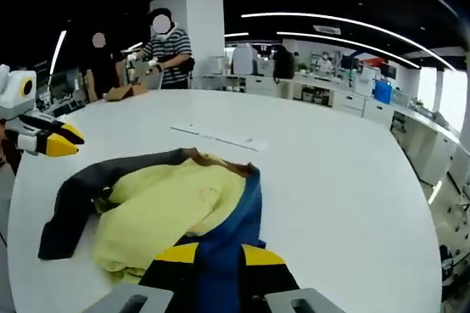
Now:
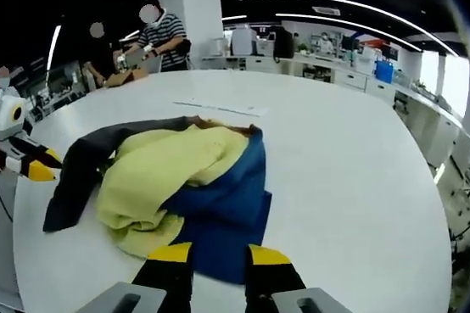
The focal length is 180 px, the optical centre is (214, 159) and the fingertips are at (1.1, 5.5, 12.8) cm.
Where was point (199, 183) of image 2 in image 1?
[195, 234]
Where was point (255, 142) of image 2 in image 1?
[252, 187]
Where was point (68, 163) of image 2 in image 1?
[61, 198]
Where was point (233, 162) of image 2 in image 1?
[229, 212]
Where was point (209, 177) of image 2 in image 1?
[205, 229]
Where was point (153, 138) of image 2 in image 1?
[149, 180]
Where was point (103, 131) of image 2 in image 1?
[97, 167]
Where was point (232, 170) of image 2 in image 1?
[228, 220]
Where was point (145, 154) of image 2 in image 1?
[141, 204]
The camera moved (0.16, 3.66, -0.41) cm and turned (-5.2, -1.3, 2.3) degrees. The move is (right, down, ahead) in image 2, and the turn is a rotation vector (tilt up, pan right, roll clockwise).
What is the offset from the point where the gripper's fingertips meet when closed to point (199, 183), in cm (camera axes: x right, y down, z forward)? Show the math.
Match in image 1: (195, 234)
Lens distortion: too large to triangulate
Estimated depth: about 17.9 cm
Right of the camera = (x - centre x) * depth / focal length = (199 - 214) * 17.9 / 180 = -1.5 cm
Down from the camera = (y - centre y) * depth / focal length = (183 - 159) * 17.9 / 180 = 2.4 cm
Offset = (right, down, depth) - fingertips = (-1.5, 2.4, 17.9) - (1.1, 5.5, 12.8) = (-2.6, -3.1, 5.1) cm
Between the fingers? no
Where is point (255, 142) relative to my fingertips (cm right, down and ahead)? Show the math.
Match in image 1: (252, 187)
Lens distortion: small
Without the rotation = (252, 187) rotated by (5.2, 1.3, -2.3) degrees = (257, 169)
Shift in y = 169 - 142 = 27 px
Pixels from centre = 169 - 159 = 10 px
Depth = (focal length * move down - pixels from centre * move ahead) / shift = (180 * 3.66 - 10 * (-0.41)) / 27 = (658.8 - (-4.1)) / 27 = 662.9 / 27 = 24.6 cm
Right of the camera = (x - centre x) * depth / focal length = (255 - 214) * 24.6 / 180 = 5.6 cm
Down from the camera = (y - centre y) * depth / focal length = (142 - 159) * 24.6 / 180 = -2.3 cm
Offset = (right, down, depth) - fingertips = (5.6, -2.3, 24.6) - (1.1, 5.5, 12.8) = (4.5, -7.8, 11.8) cm
Between the fingers? no
